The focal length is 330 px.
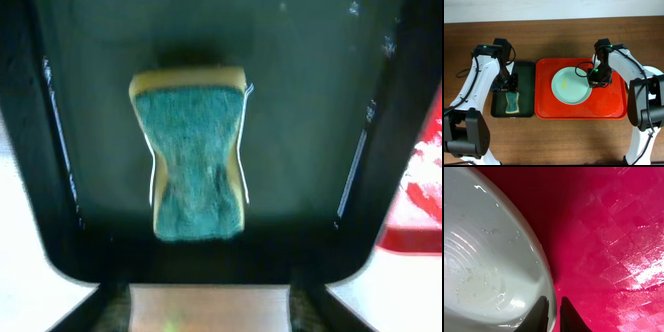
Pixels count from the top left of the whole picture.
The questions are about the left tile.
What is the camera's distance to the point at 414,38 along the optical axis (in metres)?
0.153

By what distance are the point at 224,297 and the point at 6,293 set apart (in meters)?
0.178

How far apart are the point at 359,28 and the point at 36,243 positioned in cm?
24.5

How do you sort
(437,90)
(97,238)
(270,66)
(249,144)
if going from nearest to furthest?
1. (437,90)
2. (270,66)
3. (249,144)
4. (97,238)

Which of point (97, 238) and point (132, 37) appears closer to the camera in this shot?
point (132, 37)

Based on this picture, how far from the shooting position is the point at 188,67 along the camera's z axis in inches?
6.52

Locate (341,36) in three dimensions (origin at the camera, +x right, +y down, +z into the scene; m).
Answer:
(0.059, -0.063, 0.162)

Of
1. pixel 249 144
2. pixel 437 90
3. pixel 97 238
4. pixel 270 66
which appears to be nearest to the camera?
pixel 437 90

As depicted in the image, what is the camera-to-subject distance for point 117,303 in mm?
78

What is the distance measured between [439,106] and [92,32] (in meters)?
0.189

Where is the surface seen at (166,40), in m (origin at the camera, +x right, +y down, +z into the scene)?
(-0.027, -0.062, 0.161)

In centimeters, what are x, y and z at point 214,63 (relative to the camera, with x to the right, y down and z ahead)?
(-0.3, -5.2, 16.8)

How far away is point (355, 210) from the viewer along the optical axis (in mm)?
208

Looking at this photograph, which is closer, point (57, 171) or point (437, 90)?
point (437, 90)

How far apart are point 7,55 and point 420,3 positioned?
0.600ft

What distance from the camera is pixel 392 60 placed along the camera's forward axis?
0.166 metres

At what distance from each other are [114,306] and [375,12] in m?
0.166

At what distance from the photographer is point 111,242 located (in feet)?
0.733

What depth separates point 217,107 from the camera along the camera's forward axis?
15.1cm

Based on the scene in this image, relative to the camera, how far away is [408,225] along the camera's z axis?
9.11 inches

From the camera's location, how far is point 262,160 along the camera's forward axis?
0.198 metres

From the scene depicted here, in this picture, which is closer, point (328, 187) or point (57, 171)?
point (57, 171)

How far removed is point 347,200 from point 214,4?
0.142 m
